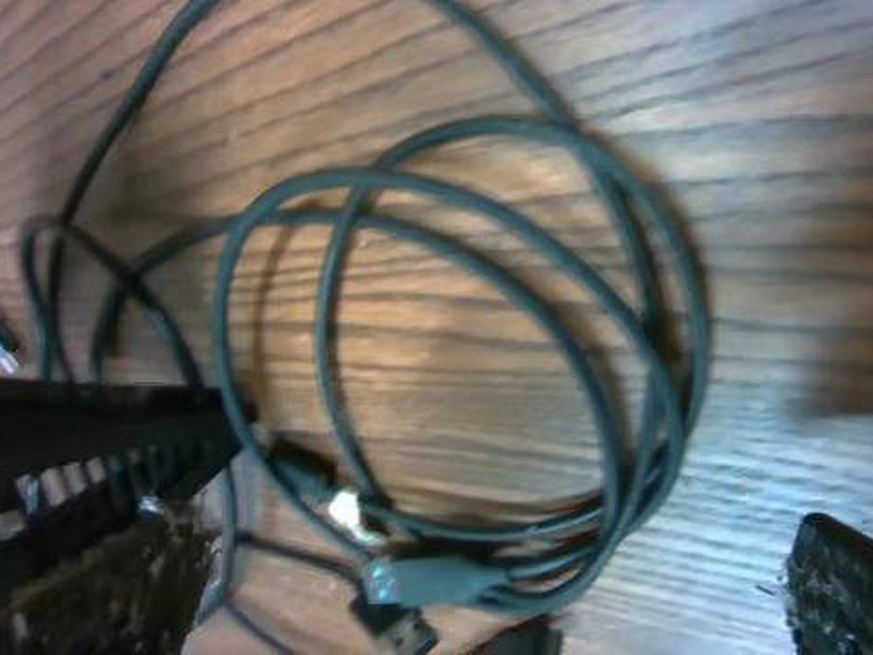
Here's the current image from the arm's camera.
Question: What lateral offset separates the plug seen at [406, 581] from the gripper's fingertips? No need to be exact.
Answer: Compared with the fingertips, the plug seen at [406, 581] sits off to the side by 3 centimetres to the left.

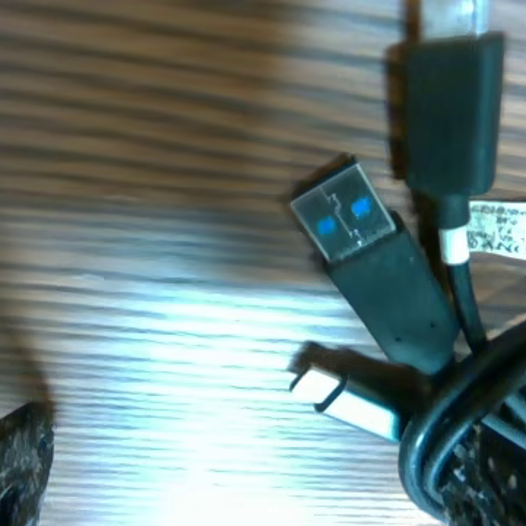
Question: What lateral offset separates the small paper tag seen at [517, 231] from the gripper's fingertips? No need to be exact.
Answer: Compared with the fingertips, the small paper tag seen at [517, 231] sits off to the side by 5 centimetres to the right.

